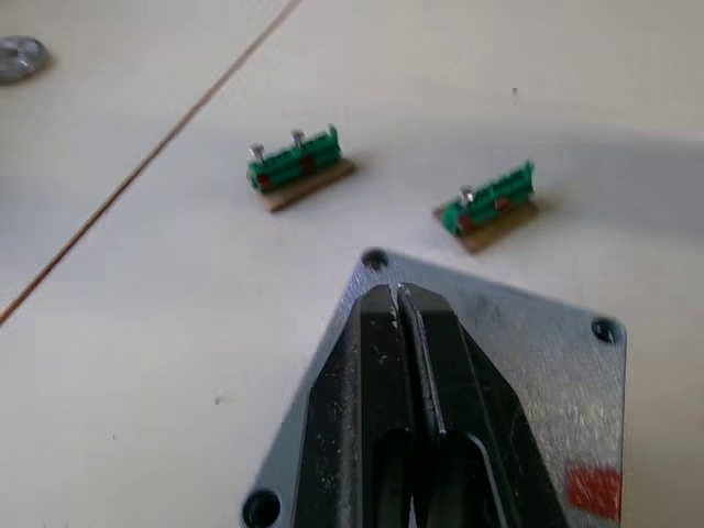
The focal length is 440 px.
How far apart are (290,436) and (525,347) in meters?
0.06

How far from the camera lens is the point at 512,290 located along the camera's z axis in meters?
0.12

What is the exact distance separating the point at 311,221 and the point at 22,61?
0.772ft

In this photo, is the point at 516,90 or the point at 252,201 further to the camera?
the point at 516,90

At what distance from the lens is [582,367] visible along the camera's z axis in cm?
10.7

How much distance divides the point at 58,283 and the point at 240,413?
4.14 inches

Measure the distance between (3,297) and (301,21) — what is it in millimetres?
266

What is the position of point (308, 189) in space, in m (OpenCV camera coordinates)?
(-0.022, -0.037, 0.216)

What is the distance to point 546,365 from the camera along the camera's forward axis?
106 mm

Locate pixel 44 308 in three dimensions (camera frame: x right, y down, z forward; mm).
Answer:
(-130, 19, 180)

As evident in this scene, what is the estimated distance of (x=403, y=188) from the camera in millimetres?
219

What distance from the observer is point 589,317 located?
11.5 centimetres

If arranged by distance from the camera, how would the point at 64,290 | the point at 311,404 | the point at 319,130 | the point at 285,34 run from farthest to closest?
the point at 285,34 > the point at 319,130 > the point at 64,290 > the point at 311,404

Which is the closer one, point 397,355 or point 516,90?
point 397,355

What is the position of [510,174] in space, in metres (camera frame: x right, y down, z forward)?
(0.072, -0.041, 0.196)

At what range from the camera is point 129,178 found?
0.23 m

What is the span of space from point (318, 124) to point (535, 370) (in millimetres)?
191

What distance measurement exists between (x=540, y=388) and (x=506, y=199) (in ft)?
0.37

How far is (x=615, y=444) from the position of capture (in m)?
0.10

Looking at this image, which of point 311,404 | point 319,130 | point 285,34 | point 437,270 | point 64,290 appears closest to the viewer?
point 311,404

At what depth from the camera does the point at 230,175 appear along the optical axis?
0.23 meters

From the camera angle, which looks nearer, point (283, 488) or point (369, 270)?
point (283, 488)

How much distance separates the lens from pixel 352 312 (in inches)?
3.21
